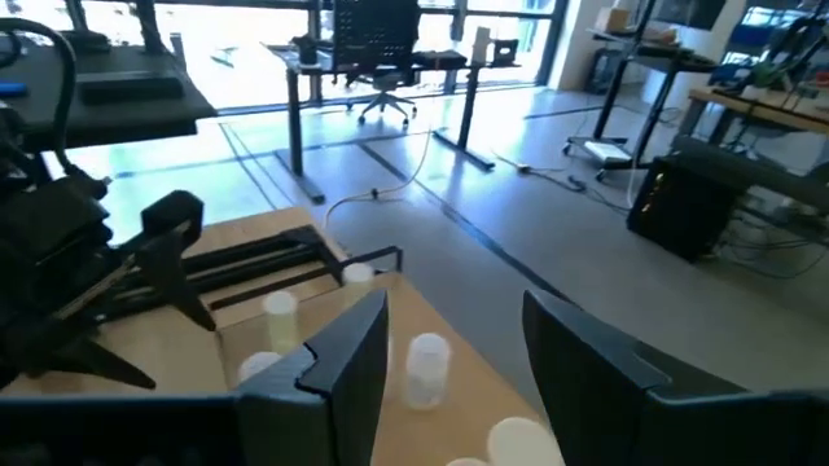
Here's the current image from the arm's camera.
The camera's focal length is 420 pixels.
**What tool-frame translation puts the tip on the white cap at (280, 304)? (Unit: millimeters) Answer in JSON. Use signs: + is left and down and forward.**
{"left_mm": 129, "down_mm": 122, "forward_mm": 208}

